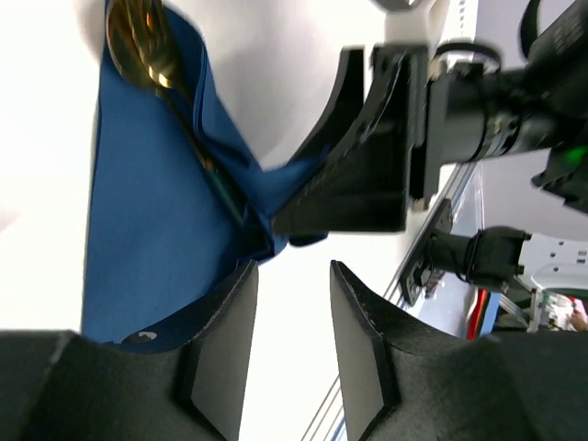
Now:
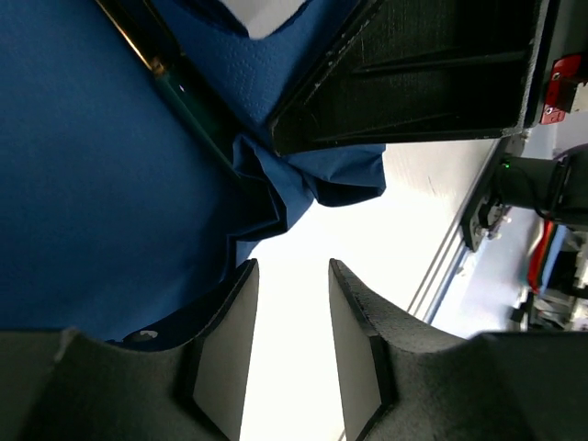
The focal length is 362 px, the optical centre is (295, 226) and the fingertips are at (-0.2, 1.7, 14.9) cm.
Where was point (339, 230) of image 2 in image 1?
[305, 265]
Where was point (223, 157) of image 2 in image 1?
[237, 215]
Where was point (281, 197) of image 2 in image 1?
[271, 237]
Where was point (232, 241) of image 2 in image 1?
[240, 263]
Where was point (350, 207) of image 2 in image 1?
[310, 247]
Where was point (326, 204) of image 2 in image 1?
[296, 245]
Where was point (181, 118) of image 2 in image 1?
[215, 192]
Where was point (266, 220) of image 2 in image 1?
[261, 250]
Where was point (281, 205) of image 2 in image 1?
[271, 241]
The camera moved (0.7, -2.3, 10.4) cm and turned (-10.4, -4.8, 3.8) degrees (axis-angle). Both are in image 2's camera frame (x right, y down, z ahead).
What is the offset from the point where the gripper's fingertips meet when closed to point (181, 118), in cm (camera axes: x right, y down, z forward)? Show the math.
Match in image 1: (215, 192)
Lens distortion: small
Corrected for the turn = (215, 192) rotated by (10.4, 4.8, -3.8) degrees = (240, 129)
Disparity in x = 240 - 181 = 59 px
Pixels from centre = 240 - 295 = -55 px
Depth = (focal length · move right - pixels from centre · move ahead) / disparity = (362 · 0.7 - (-55) · 10.4) / 59 = (253.4 - (-572)) / 59 = 825.4 / 59 = 14.0 cm
Right of the camera = (x - centre x) · depth / focal length = (181 - 295) · 14.0 / 362 = -4.4 cm
Down from the camera = (y - centre y) · depth / focal length = (118 - 226) · 14.0 / 362 = -4.2 cm
Offset = (right, down, depth) - fingertips = (-4.4, -4.2, 14.0) - (-0.2, 1.7, 14.9) = (-4.2, -5.9, -0.9) cm
Is that point where the fingertips would close? no
